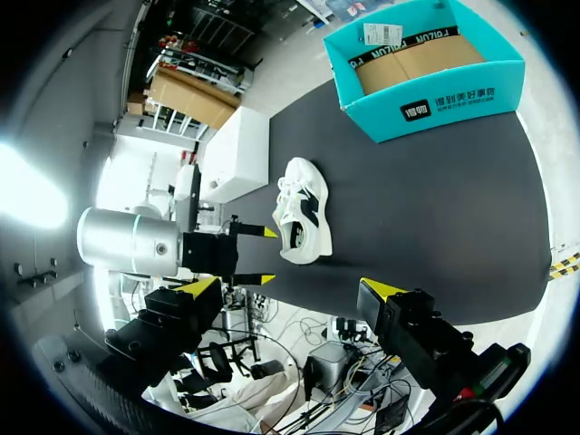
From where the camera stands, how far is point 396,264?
0.34 m

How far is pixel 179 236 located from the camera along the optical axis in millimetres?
269

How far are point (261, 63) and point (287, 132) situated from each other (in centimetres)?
332.2

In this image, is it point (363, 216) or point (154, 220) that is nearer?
point (154, 220)

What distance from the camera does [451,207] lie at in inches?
10.60

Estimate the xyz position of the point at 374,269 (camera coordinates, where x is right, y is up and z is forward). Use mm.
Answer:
(181, -121, 377)

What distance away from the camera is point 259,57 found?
2.88m

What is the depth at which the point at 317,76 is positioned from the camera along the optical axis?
5.521 ft

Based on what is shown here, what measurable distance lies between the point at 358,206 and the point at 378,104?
23.2 cm

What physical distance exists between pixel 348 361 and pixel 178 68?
418.3 centimetres

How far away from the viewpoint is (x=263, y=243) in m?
0.68

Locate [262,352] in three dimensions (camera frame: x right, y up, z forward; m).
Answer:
(-0.338, -1.607, 1.790)

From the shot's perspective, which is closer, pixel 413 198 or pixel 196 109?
pixel 413 198

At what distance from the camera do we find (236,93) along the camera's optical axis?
126.24 inches

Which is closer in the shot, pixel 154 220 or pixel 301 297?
pixel 154 220

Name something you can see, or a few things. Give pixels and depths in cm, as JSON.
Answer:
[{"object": "shoe", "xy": [304, 216], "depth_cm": 43.6}, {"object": "shoebox", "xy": [426, 99], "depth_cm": 22.1}]

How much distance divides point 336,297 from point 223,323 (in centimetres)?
186.7

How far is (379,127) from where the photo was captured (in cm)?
33.5
